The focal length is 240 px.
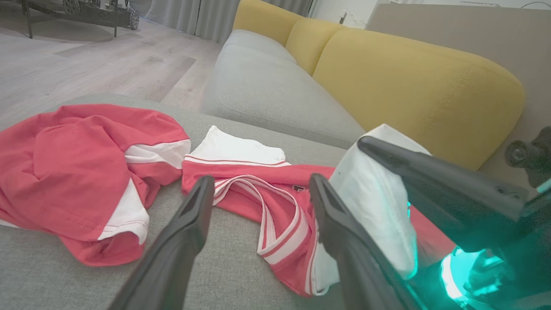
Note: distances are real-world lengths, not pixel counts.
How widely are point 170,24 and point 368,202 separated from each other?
3.56m

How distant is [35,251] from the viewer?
6.86 inches

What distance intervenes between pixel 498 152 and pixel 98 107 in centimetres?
101.4

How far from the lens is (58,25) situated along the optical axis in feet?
5.43

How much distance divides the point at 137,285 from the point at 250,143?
1.138 feet

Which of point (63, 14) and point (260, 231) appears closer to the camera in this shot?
point (260, 231)

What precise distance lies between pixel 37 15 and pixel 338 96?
8.035 ft

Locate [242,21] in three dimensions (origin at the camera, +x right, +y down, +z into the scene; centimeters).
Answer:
(-33.1, -134.6, 235.5)

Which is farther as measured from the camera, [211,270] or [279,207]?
[279,207]

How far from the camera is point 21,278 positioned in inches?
6.24

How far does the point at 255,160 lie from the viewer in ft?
1.19

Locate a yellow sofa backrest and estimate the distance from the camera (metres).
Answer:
[413,76], 0.762 metres

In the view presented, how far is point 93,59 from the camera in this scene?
136.1 cm

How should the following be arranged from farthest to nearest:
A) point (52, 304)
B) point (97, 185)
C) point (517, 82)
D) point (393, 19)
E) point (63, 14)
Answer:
point (63, 14) > point (393, 19) > point (517, 82) > point (97, 185) > point (52, 304)

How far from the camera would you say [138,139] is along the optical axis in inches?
10.06

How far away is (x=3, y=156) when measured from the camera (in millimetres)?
188

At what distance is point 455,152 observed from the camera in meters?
0.73

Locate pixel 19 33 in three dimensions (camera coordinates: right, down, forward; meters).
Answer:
(-1.623, -0.772, 1.316)
